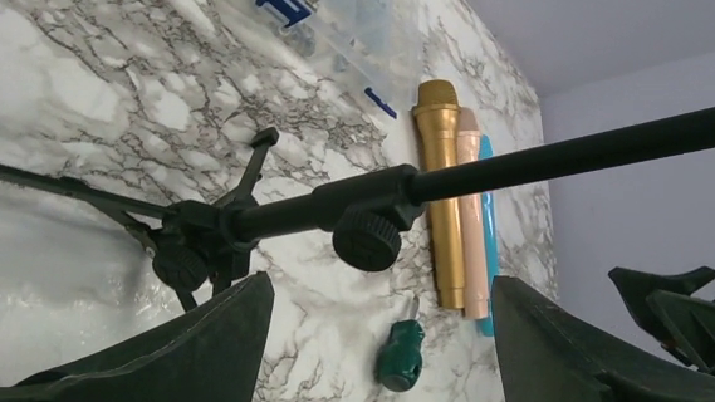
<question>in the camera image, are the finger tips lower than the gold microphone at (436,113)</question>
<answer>yes</answer>
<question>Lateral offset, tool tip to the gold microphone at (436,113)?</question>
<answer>1.5 inches right</answer>
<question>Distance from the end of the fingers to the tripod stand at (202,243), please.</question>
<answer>3.8 inches</answer>
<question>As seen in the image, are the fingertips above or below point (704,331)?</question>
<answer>above</answer>
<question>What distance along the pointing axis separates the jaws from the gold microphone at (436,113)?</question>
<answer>12.7 inches</answer>
